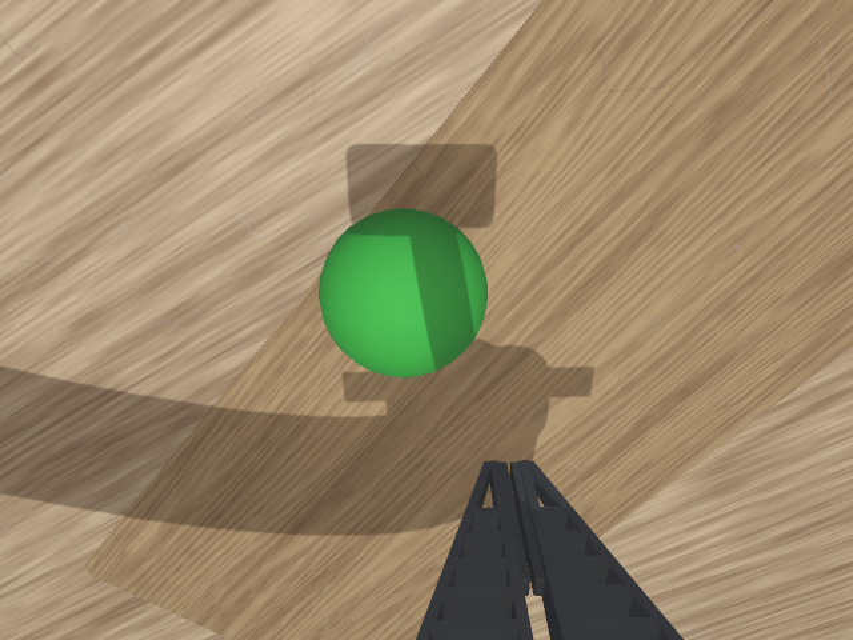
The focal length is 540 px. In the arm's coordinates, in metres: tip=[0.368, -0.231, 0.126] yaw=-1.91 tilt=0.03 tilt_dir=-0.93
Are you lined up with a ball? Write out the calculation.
Ball: at (403, 292)
Where the gripper would land: (475, 331)
Offset right in the image ≈ -0.024 m
Offset up in the image ≈ 0.020 m
Image right, in the arm's axes = (cos(yaw), sin(yaw)) = (cos(-1.91), sin(-1.91)) = (-0.333, -0.943)
Image up, in the arm's axes = (-sin(yaw), cos(yaw)) = (0.943, -0.333)
Move = offset right * image right + offset up * image up = -0.024 * (-0.333, -0.943) + 0.020 * (0.943, -0.333) = (0.027, 0.016) m
Target = tip + move = (0.368, -0.231) + (0.027, 0.016) = (0.395, -0.215) m
Distance to move = sqrt(0.027^2 + 0.016^2) = 0.031 m
Lined up (within 0.02 m)? 0.031 >= 0.02, so no
